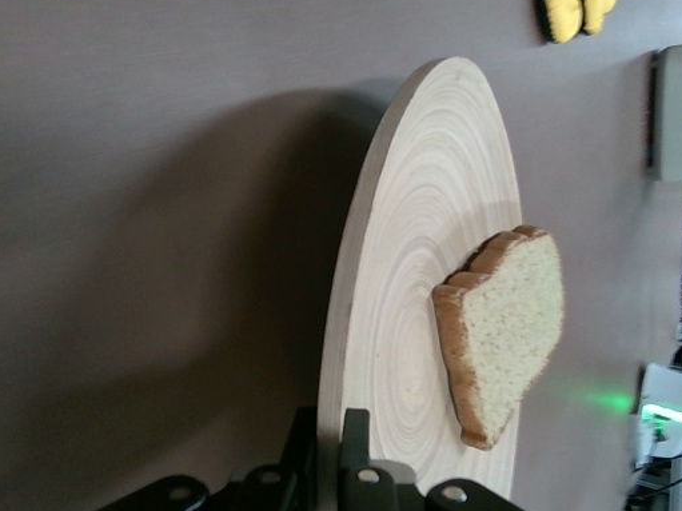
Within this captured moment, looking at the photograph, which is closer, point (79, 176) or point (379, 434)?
point (79, 176)

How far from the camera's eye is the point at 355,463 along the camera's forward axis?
126 millimetres

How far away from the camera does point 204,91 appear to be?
0.201 metres

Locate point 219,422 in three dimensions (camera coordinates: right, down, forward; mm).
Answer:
(-50, 70, 216)

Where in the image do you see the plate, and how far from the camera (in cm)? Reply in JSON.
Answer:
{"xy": [426, 204], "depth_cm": 25.2}

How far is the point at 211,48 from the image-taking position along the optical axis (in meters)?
0.202

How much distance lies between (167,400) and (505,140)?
234 mm

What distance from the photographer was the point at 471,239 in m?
0.303

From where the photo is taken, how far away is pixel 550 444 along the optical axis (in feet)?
1.919

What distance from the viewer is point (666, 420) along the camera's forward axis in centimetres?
100.7

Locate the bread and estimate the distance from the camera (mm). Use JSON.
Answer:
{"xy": [505, 331], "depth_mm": 306}

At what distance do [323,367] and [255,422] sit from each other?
96 mm

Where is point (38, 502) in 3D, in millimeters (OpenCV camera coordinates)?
(-95, 77, 164)

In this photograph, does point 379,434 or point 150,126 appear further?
point 379,434

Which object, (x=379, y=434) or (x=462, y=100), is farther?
(x=462, y=100)

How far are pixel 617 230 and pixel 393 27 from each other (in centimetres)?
64.2

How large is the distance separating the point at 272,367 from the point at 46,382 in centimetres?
9.7

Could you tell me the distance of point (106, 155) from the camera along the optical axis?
174 millimetres

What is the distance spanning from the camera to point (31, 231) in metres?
0.158
